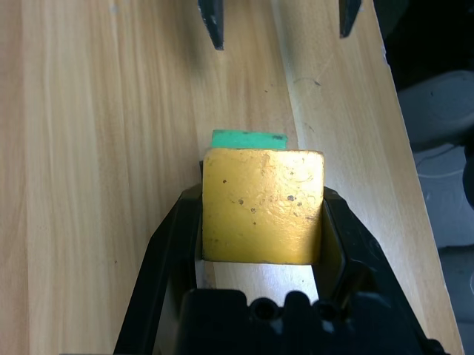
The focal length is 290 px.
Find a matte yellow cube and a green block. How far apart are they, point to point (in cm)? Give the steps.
Matte yellow cube: pixel (262, 195), depth ≈ 9.9 cm
Green block: pixel (224, 138), depth ≈ 14.7 cm
Offset across the image ≈ 3.0 cm
Depth offset = 14.7 − 9.9 = 4.8 cm
Total distance = √(offset across the image² + depth offset²) = √(3.0² + 4.8²) = 5.7 cm
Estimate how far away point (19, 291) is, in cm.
21.0
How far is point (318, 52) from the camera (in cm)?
25.4
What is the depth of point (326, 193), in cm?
10.8
